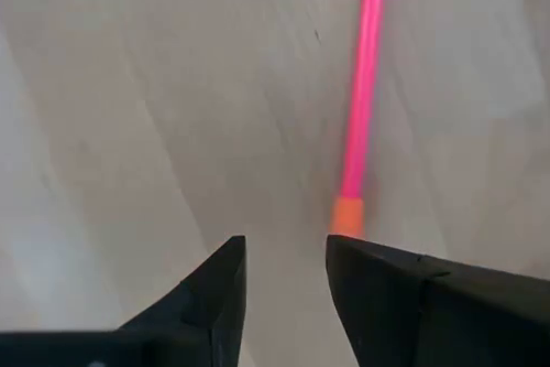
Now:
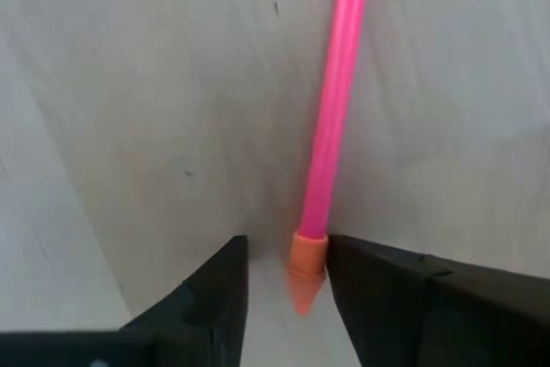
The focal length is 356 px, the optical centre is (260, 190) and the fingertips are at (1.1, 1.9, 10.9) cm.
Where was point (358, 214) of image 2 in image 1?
[384, 189]
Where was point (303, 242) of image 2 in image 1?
[343, 205]
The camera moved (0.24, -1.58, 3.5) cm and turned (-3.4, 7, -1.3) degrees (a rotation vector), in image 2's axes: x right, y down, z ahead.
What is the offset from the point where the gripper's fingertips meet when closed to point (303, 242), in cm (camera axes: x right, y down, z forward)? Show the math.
In image 1: (343, 205)
Lens distortion: small
Corrected for the turn = (343, 205) rotated by (3.4, -7, 1.3) degrees = (298, 185)
Disparity in y = 185 - 242 = -57 px
Pixels from centre = 185 - 190 = -5 px
Depth = (focal length · move down - pixels from centre · move ahead) / disparity = (356 · (-1.58) - (-5) · 3.5) / (-57) = (-562.48 - (-17.5)) / (-57) = -544.98 / (-57) = 9.6 cm
Right of the camera = (x - centre x) · depth / focal length = (303 - 260) · 9.6 / 356 = 1.2 cm
Down from the camera = (y - centre y) · depth / focal length = (242 - 190) · 9.6 / 356 = 1.4 cm
From the fingertips = (right, down, depth) - fingertips = (1.2, 1.4, 9.6) - (1.1, 1.9, 10.9) = (0.1, -0.5, -1.3) cm
Would the fingertips close on that exact spot? yes
